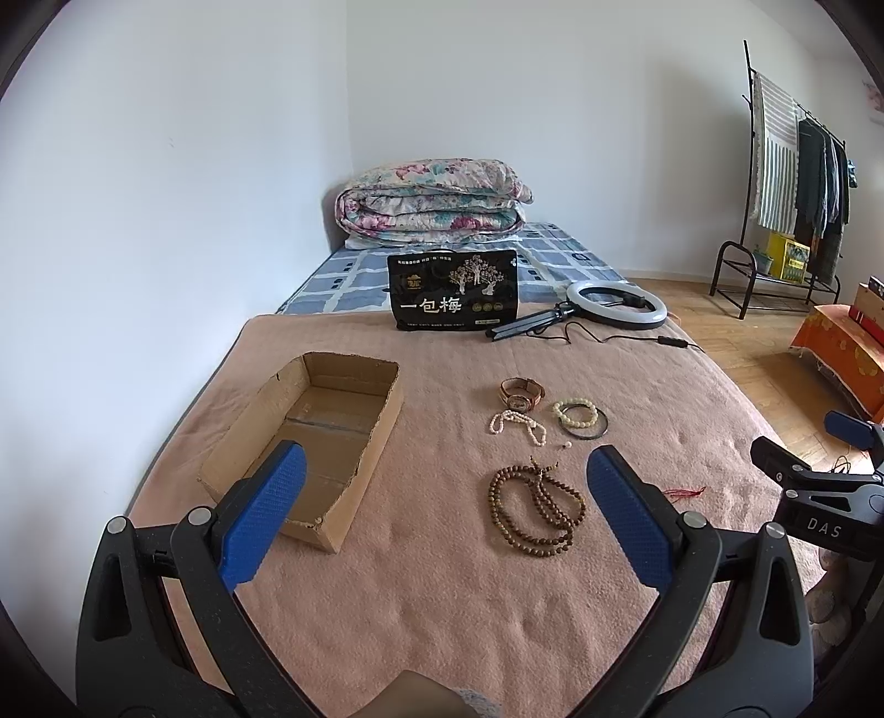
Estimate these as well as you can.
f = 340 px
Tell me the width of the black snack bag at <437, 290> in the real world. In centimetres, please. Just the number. 14.6
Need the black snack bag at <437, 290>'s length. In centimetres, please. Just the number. 23.6
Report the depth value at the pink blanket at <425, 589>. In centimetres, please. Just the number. 25.5
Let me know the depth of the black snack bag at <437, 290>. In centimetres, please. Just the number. 62.4
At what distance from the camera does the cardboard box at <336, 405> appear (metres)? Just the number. 0.469
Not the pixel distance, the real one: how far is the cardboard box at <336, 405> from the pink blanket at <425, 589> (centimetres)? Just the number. 28.9
